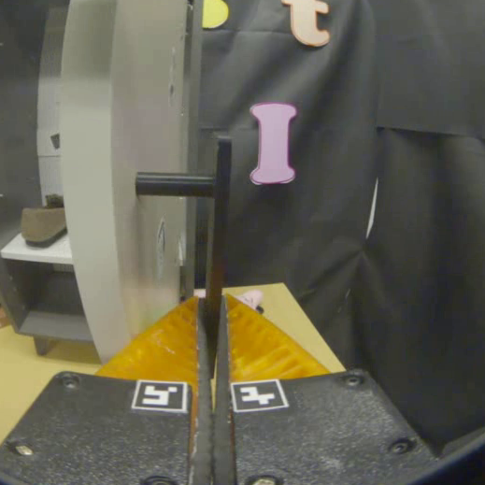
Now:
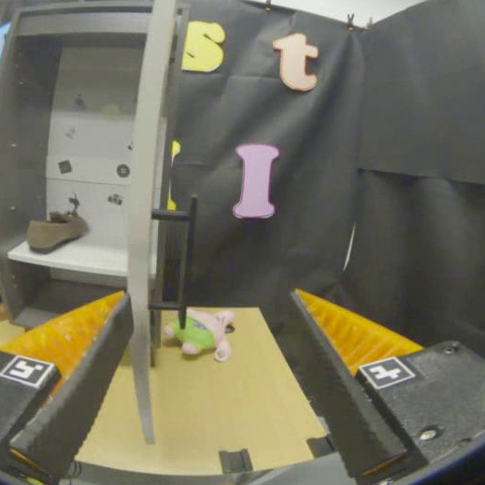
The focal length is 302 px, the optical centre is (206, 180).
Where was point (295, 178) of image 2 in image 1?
[314, 138]
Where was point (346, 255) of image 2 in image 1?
[368, 221]
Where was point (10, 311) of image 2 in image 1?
[12, 316]
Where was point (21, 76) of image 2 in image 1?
[0, 37]
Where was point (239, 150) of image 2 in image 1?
[254, 110]
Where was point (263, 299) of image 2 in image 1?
[286, 273]
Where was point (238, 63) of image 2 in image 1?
[245, 18]
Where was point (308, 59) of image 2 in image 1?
[319, 14]
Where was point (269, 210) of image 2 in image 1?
[289, 175]
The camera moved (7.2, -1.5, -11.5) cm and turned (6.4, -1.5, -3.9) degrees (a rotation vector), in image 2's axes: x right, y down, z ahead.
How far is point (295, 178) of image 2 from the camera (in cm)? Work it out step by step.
In image 1: (314, 138)
Lens distortion: too large to triangulate
Estimated depth ≈ 115.2 cm
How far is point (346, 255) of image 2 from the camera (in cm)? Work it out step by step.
In image 1: (368, 221)
Lens distortion: too large to triangulate
Estimated depth ≈ 115.1 cm
